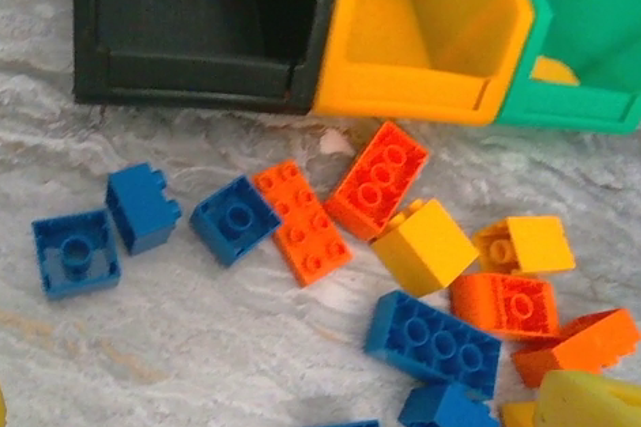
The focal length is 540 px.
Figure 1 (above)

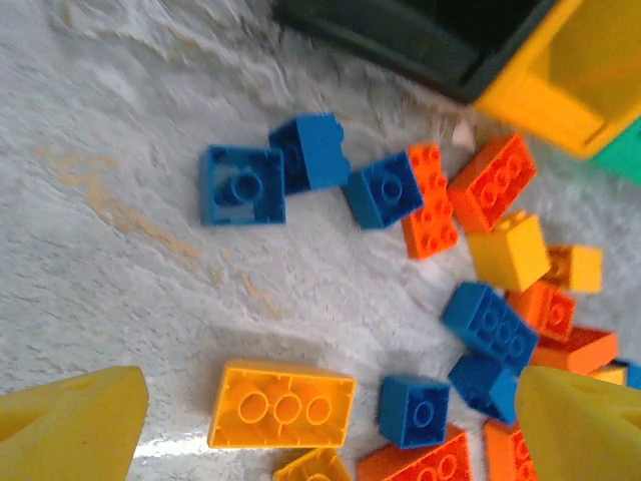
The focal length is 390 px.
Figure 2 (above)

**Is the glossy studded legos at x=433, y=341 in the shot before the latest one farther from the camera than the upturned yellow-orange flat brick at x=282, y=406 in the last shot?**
Yes.

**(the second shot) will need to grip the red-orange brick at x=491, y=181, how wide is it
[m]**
Roughly 0.038m.

